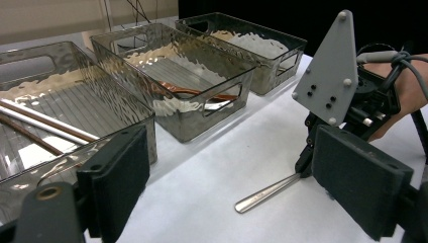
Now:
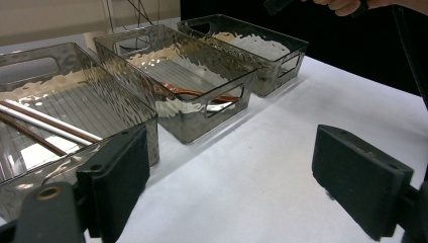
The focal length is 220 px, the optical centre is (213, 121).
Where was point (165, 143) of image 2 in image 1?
[162, 142]
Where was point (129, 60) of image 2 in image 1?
[127, 59]
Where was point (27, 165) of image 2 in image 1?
[26, 165]
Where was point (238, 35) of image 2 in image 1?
[236, 34]
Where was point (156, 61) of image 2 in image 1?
[154, 60]
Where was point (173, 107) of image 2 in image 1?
[170, 106]
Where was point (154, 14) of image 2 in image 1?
[152, 13]
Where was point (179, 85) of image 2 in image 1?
[177, 84]
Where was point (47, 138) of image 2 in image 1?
[44, 137]
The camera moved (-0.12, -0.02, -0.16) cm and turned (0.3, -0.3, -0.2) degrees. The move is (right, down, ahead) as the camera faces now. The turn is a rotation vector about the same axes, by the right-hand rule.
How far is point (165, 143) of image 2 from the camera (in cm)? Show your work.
Same point in image 1: (162, 142)
Lens distortion: small
Corrected for the turn = (162, 142) rotated by (-0.3, 0.3, 0.2) degrees = (163, 143)
Disparity in x = 163 - 165 = -2 px, too small to triangulate
Depth ≈ 31.1 cm
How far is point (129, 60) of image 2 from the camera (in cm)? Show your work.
Same point in image 1: (127, 59)
Lens distortion: small
Corrected for the turn = (127, 59) rotated by (-0.3, 0.3, 0.2) degrees = (129, 60)
Disparity in x = 129 - 129 = 0 px, too small to triangulate
Depth ≈ 45.9 cm
